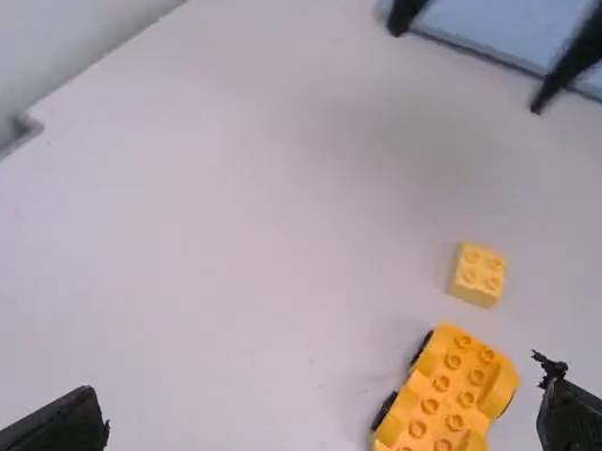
Question: What's the z-distance of the paler yellow block located at (478, 274) from the camera?
Answer: 12.4 in.

Question: Sideways, where's the paler yellow block located at (478, 274) compared to the fingertips?
Answer: Right 4.4 in.

